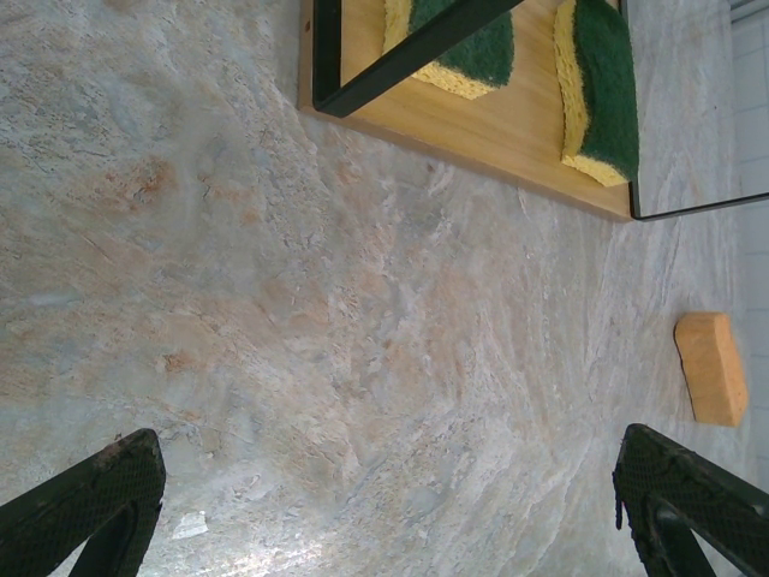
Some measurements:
In reality, the floor sponge is 5.3 cm wide.
Of the floor sponge and the bottom board, the shallower in depth is the bottom board.
The floor sponge near (709, 367) and the bottom board near (505, 126) sit about 32.3 cm from each other.
Tip to tip, the floor sponge measures about 11.1 cm.
